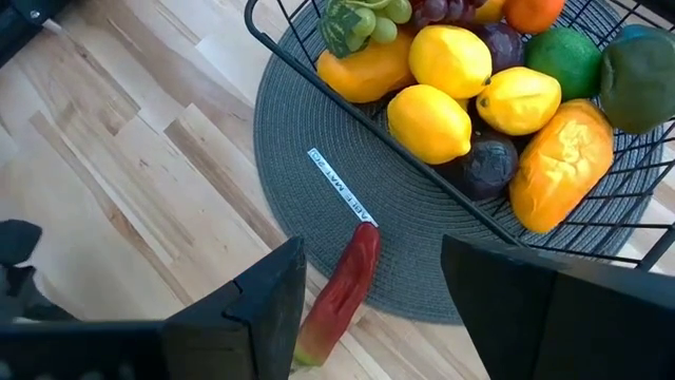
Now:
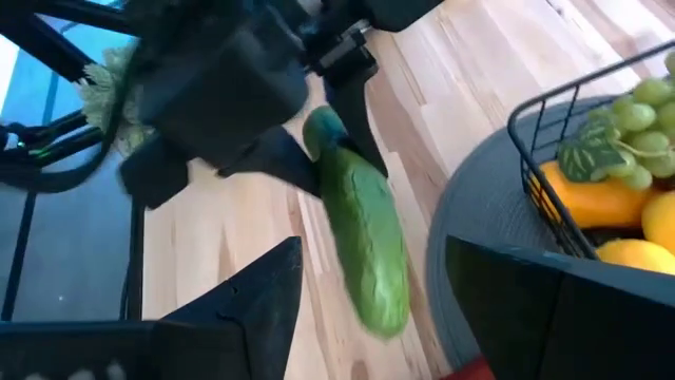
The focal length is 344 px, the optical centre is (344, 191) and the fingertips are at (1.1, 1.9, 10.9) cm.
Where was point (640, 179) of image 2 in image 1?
[389, 31]
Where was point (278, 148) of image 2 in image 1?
out of view
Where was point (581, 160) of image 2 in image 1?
[334, 33]
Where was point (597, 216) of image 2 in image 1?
[380, 82]
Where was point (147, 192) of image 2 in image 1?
out of view
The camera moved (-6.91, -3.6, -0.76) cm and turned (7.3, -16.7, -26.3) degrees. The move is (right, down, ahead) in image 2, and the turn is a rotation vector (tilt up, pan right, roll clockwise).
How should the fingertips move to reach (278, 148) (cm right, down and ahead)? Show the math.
In image 1: out of view, so can't triangulate
Depth by eye ≈ 17.9 cm
Right of the camera = (x − centre x) × depth / focal length = (278 − 344) × 17.9 / 344 = -3.4 cm
Down from the camera = (y − centre y) × depth / focal length = (148 − 191) × 17.9 / 344 = -2.2 cm
From the fingertips = (right, down, depth) − fingertips = (-3.4, -2.2, 17.9) − (1.1, 1.9, 10.9) = (-4.5, -4.1, 7.0) cm
Is that point where the fingertips would close? no
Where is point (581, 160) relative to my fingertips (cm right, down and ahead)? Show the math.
In image 1: (334, 33)
Lens distortion: small
Corrected for the turn = (334, 33) rotated by (-7.3, 16.7, 26.3) degrees = (495, 109)
Parallax in x = 495 − 581 = -86 px
Pixels from centre = 495 − 344 = 151 px
Depth = (focal length × move right − pixels from centre × move ahead) / parallax = (344 × (-6.91) − 151 × (-0.76)) / (-86) = (-2377.04 − (-114.76)) / (-86) = -2262.28 / (-86) = 26.3 cm
Right of the camera ≈ 18.4 cm
Down from the camera ≈ -2.4 cm
From the fingertips = (right, down, depth) − fingertips = (18.4, -2.4, 26.3) − (1.1, 1.9, 10.9) = (17.3, -4.3, 15.4) cm
Is that point where the fingertips would close? no
